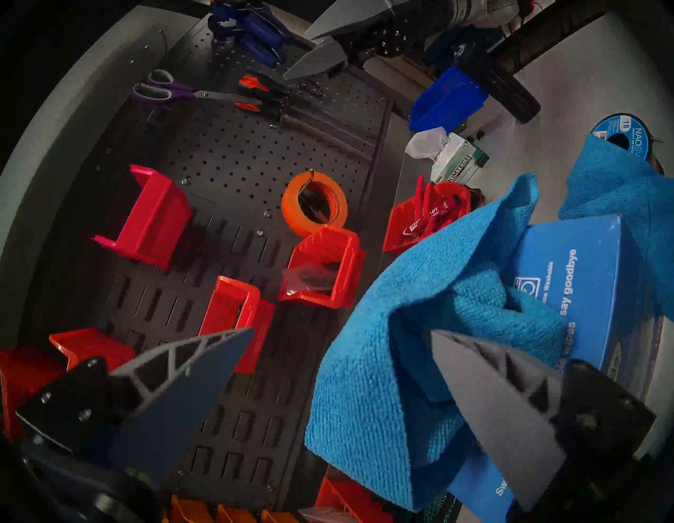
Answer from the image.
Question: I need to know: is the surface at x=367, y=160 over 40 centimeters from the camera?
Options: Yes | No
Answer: Yes

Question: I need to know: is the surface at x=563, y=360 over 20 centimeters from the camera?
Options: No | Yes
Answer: No

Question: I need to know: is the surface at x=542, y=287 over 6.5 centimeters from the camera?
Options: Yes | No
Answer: Yes

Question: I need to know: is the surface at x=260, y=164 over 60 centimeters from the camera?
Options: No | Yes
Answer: No

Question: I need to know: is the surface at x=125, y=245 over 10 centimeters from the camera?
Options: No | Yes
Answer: Yes

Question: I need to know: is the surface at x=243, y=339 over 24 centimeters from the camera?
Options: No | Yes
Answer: No

